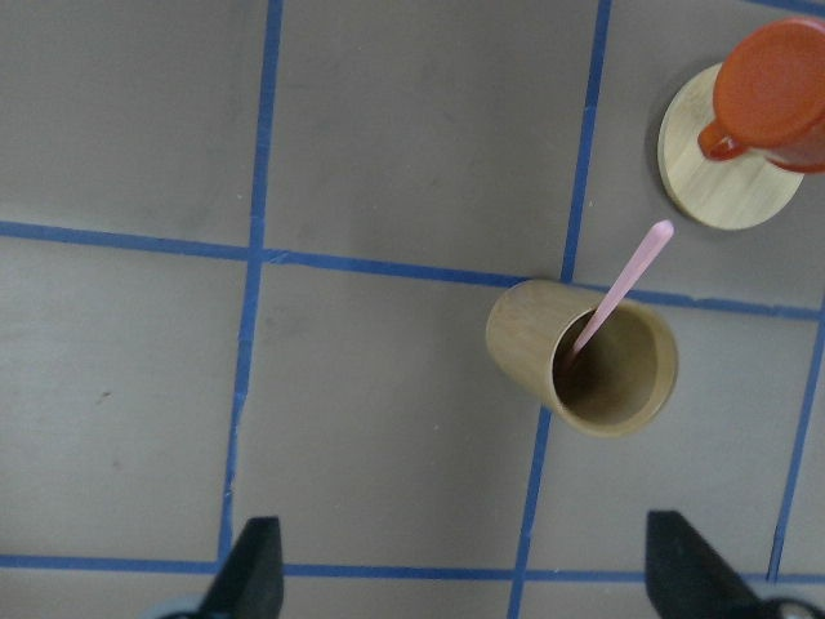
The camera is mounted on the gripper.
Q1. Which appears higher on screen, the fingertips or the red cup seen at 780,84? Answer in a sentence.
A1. In the image, the red cup seen at 780,84 appears higher than the fingertips.

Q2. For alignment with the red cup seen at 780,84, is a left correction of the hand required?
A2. no

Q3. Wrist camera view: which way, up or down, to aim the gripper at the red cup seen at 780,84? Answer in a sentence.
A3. Move the hand up.

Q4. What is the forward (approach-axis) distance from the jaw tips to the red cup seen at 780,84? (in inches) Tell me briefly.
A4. 6.7 inches forward.

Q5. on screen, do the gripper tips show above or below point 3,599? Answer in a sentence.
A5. In the image, the gripper tips are above point 3,599.

